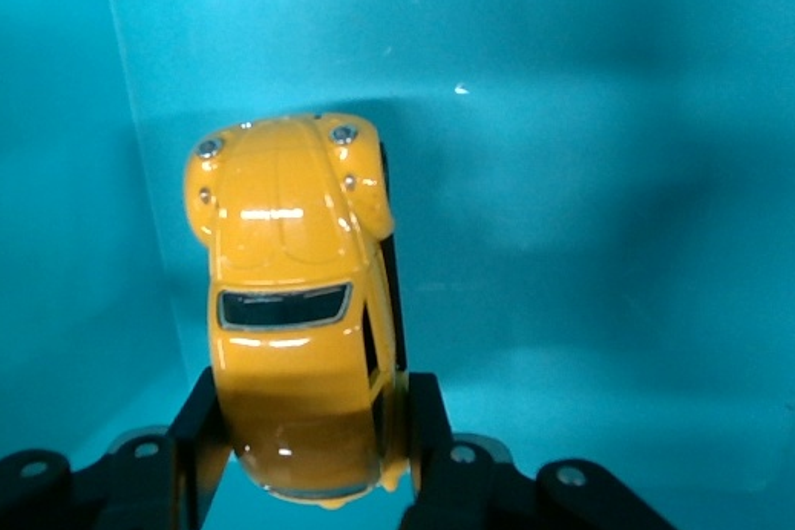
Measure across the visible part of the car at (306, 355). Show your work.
True size ≈ 9.2 cm
Edge pixels: (277, 118), (325, 506)
Apparent size = √((325 − 277)² + (506 − 118)²) = 391 px
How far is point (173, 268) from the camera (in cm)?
21.5
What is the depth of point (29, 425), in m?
0.153
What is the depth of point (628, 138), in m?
0.177
